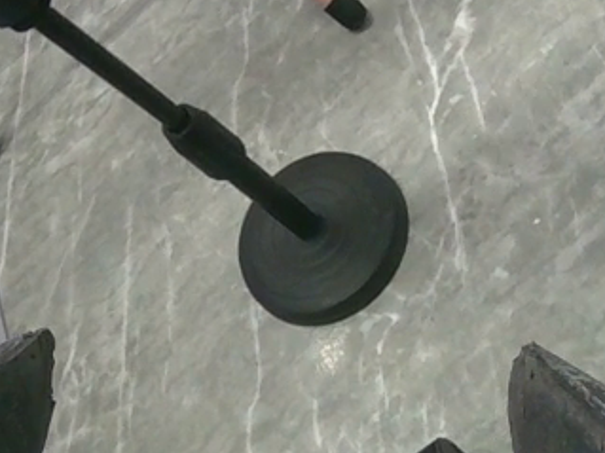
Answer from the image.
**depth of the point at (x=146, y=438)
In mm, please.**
511

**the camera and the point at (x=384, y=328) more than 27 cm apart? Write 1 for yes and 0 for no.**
1

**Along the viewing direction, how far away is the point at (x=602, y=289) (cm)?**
41.2

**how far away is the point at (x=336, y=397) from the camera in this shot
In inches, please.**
18.1

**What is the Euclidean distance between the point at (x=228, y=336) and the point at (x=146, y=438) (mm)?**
83

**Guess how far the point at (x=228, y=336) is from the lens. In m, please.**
0.512

